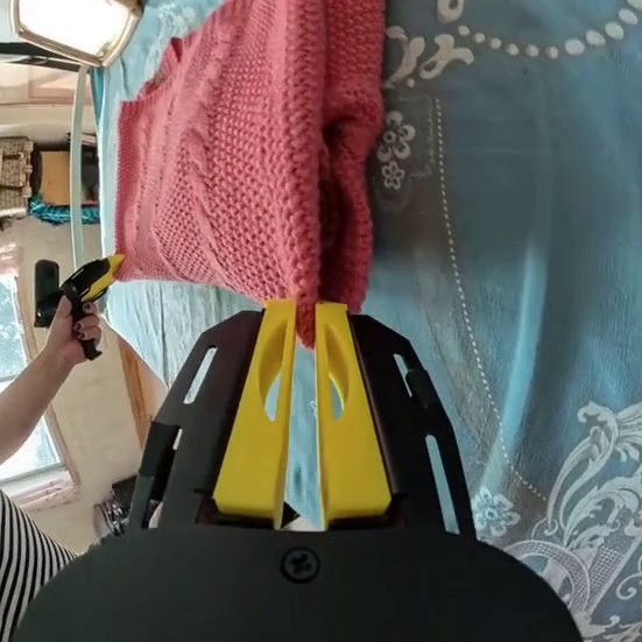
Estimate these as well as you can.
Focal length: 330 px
Compared with the surface at [550, 413], the surface at [414, 252] is farther from the lens by 4.5 cm.
The surface at [64, 107] is at a depth of 122.8 cm.
Seen from the camera, the surface at [348, 473] lies at a depth of 6.6 cm.
Checking the surface at [58, 489] against the surface at [508, 443], the one with less depth is the surface at [508, 443].
The depth at the surface at [464, 293] is 16.7 cm.
